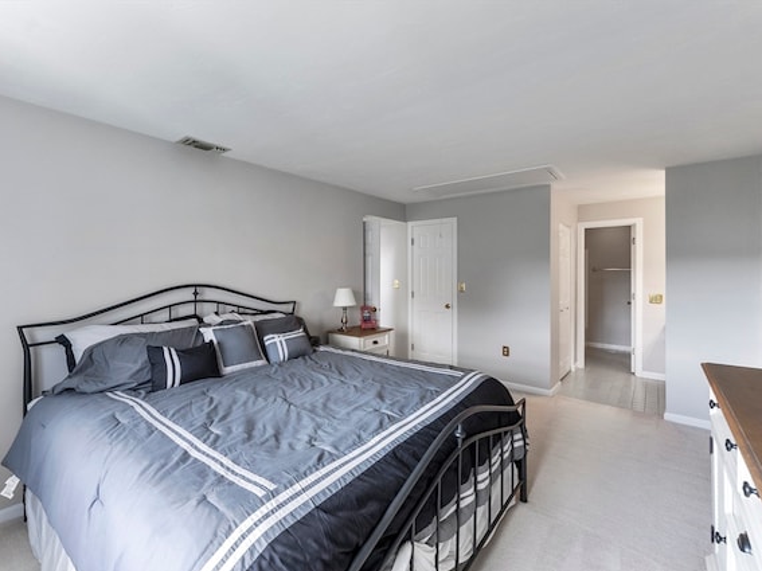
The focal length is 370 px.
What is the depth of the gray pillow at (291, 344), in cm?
294.1
